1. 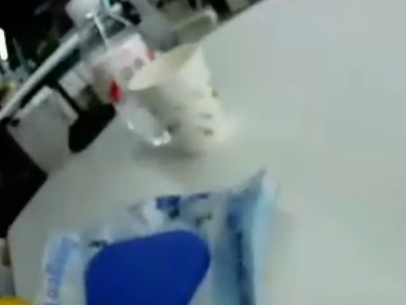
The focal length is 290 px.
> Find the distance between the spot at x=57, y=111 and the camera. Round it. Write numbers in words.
One hundred fifty-four centimetres.
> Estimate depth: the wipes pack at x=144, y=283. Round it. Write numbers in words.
Seventeen centimetres.
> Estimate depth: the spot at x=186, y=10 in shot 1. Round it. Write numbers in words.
Three hundred sixty-four centimetres.
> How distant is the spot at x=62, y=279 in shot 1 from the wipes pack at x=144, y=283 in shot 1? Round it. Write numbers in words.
Ten centimetres.
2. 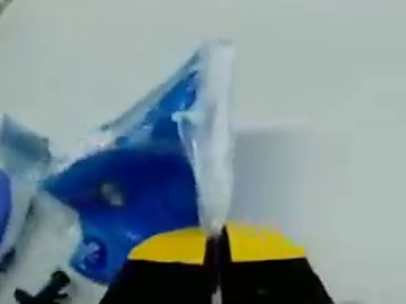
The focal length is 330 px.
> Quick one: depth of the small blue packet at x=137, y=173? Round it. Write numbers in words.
Fifteen centimetres.
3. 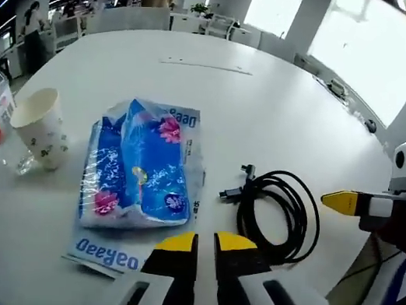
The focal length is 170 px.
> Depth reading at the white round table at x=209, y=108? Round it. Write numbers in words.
Twenty-nine centimetres.
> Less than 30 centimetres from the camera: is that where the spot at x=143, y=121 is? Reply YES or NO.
YES.
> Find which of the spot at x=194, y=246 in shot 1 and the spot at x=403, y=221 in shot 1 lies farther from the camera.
The spot at x=194, y=246 in shot 1.
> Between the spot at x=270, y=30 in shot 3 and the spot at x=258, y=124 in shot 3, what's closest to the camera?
The spot at x=258, y=124 in shot 3.
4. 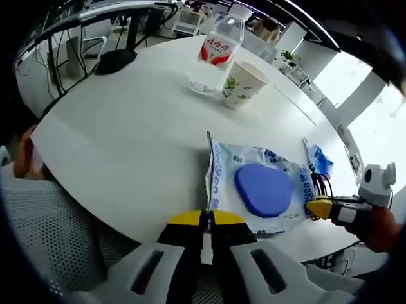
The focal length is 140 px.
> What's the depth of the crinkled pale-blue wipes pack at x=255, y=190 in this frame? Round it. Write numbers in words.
Sixteen centimetres.
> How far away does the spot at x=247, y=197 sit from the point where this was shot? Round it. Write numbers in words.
Fifteen centimetres.
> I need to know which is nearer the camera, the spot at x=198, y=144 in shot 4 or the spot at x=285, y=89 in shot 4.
The spot at x=198, y=144 in shot 4.
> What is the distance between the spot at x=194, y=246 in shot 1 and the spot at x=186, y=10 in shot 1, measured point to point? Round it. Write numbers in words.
Four hundred centimetres.
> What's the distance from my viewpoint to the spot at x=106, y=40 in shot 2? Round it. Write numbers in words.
Thirty-two centimetres.
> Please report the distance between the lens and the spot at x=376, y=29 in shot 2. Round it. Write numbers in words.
Nineteen centimetres.
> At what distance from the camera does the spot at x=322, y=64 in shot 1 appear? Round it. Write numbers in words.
Twenty-eight centimetres.
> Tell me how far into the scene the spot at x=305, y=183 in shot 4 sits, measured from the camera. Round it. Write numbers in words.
Nineteen centimetres.
